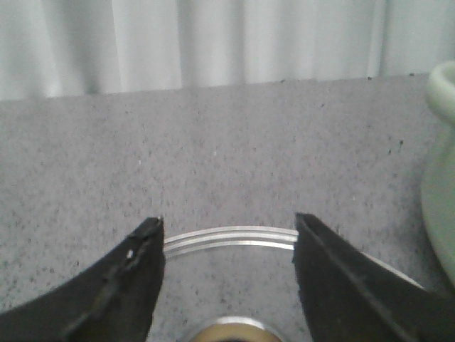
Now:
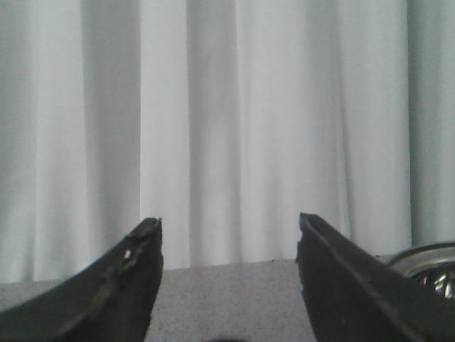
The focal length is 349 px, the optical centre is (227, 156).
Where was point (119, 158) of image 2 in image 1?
out of view
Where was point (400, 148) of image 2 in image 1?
out of view
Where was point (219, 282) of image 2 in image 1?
[217, 101]
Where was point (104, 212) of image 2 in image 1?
[66, 12]
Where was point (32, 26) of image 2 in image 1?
out of view
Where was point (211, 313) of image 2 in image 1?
[207, 128]
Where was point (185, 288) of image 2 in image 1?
[176, 107]
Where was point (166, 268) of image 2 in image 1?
[153, 88]
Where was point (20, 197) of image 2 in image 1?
out of view
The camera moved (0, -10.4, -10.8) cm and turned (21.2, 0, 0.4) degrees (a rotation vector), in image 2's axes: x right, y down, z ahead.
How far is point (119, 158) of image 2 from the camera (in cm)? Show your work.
In image 1: out of view, so can't triangulate
Depth by eye ≈ 61.2 cm
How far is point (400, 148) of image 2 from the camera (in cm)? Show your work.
In image 1: out of view, so can't triangulate
Depth by eye ≈ 62.5 cm
